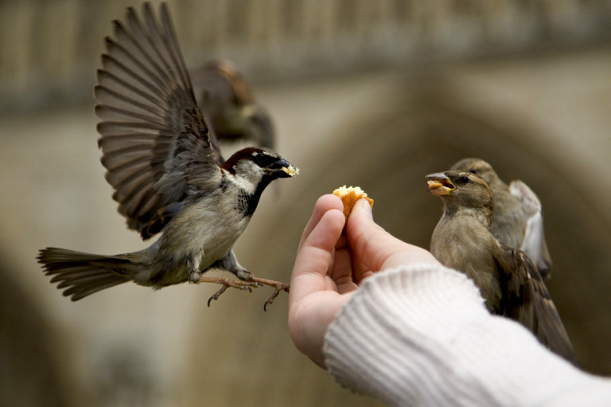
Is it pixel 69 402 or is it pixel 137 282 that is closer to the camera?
pixel 137 282

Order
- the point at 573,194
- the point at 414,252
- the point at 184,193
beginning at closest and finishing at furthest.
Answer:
1. the point at 414,252
2. the point at 184,193
3. the point at 573,194

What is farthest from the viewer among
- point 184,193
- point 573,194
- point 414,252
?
point 573,194

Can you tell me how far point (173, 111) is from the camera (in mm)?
2068

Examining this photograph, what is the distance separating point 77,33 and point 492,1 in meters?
4.24

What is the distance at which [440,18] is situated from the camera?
24.8 ft

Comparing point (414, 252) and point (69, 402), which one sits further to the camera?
point (69, 402)

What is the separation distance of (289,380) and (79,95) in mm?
3633

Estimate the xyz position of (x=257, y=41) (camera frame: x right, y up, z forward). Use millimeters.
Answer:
(-472, 1585, 8062)

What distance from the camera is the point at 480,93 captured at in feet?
25.1

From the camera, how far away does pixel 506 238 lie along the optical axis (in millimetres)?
2850

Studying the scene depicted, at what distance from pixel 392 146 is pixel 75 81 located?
131 inches

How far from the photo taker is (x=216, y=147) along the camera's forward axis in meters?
2.46

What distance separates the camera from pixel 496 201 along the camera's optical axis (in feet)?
9.53

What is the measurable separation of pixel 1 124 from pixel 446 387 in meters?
8.32

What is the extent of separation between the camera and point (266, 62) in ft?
26.4

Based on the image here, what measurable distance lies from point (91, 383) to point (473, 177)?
21.4ft

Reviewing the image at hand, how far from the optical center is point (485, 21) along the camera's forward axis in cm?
751

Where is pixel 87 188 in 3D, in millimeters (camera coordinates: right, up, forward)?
(-2247, 156, 8453)

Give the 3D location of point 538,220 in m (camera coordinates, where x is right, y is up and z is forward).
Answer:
(0.83, -0.06, 2.92)

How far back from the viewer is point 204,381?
7695 mm

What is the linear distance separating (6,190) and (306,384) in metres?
3.77

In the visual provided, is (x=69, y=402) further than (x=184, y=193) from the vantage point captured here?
Yes
